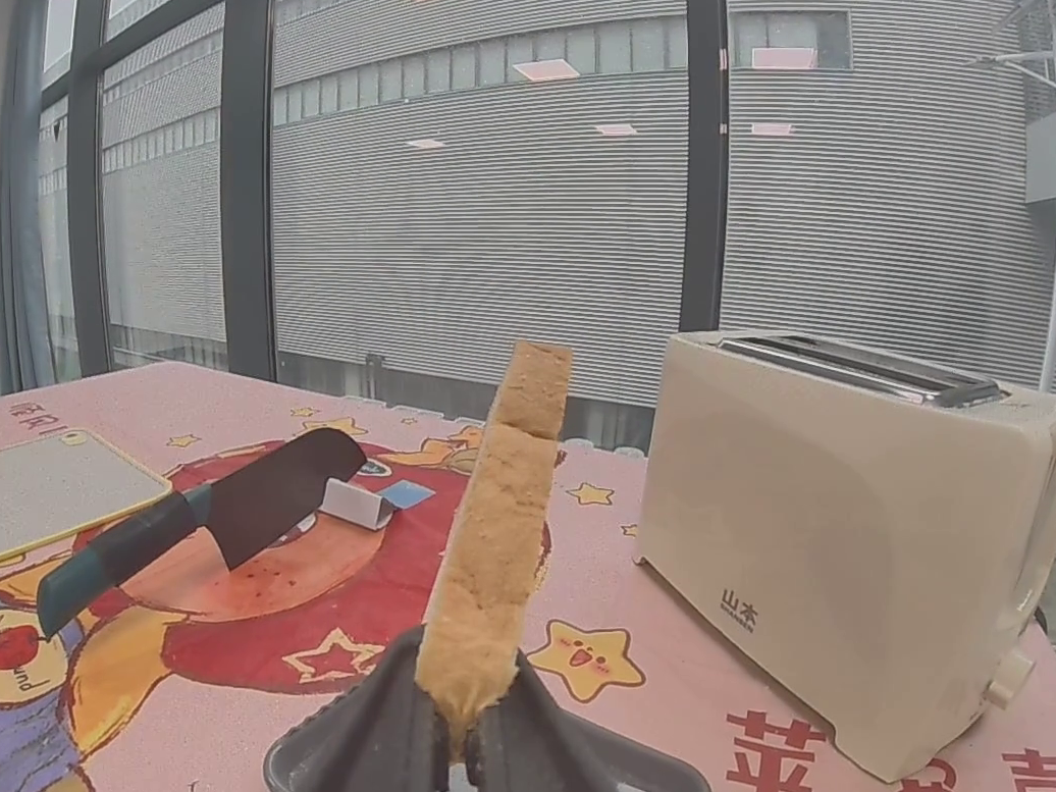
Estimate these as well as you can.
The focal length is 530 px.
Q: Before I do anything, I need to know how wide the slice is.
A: Just about 1.6 centimeters.
